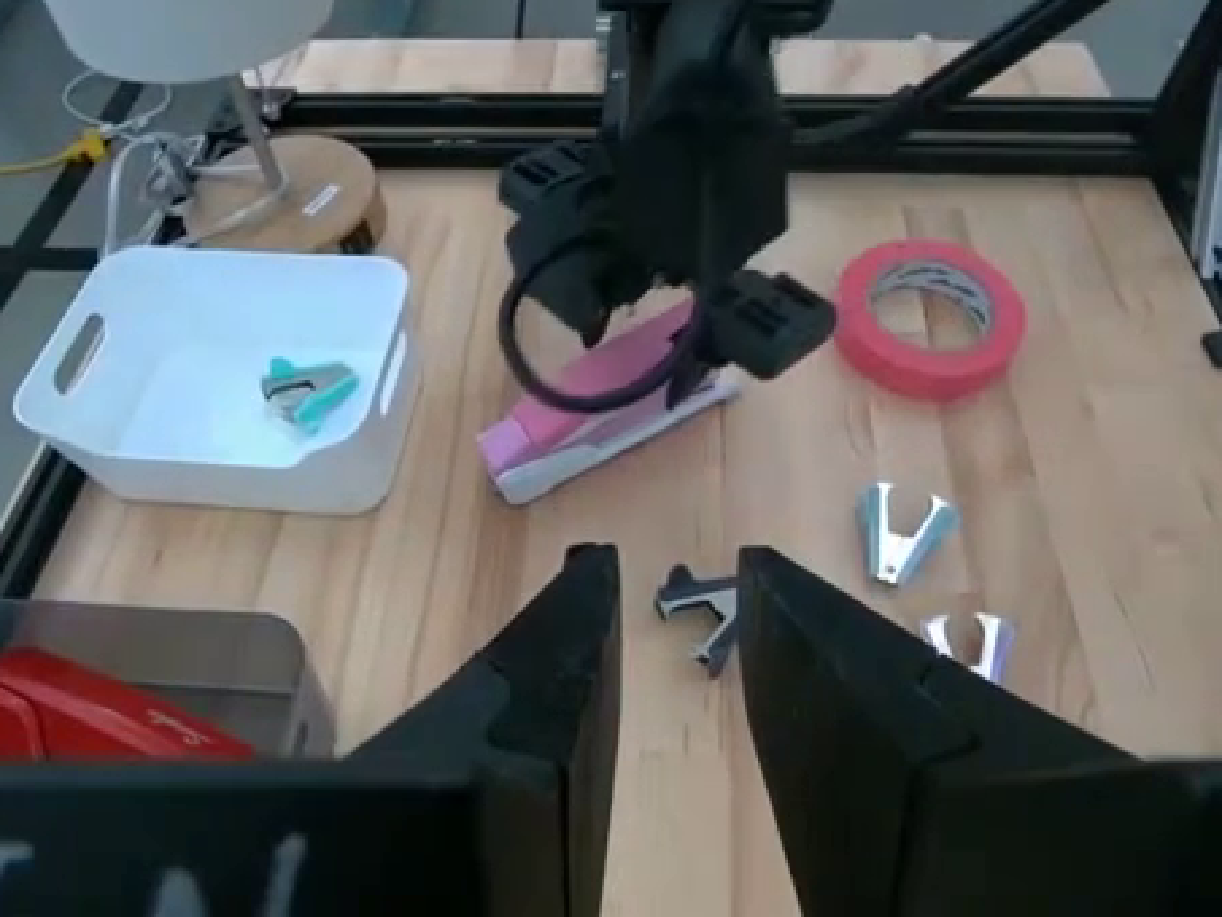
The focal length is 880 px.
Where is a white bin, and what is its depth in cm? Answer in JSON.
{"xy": [138, 395], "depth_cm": 54.7}
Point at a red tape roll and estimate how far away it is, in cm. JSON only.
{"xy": [910, 265], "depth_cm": 59.0}
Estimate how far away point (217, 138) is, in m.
0.682
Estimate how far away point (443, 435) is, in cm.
54.4
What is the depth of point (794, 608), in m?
0.086
